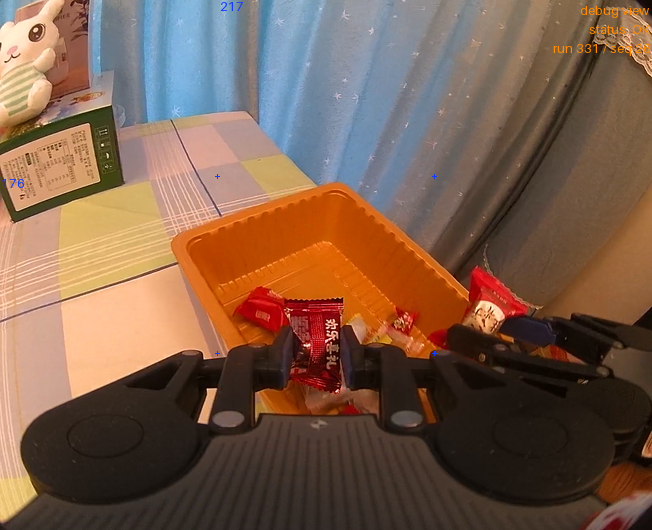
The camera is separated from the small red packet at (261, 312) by 269 millimeters.
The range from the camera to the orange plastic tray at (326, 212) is 361 millimeters.
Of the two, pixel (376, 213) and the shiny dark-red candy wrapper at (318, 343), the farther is pixel (376, 213).
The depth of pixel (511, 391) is 62 millimeters.
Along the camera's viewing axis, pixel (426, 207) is 1056 millimeters out.
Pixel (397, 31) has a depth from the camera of 584 millimeters.
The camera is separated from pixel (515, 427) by 49 millimeters.
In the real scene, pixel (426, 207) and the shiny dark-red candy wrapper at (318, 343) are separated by 1013 millimeters, point to point.
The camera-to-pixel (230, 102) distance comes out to 627 millimeters.
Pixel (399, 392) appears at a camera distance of 71 millimeters.
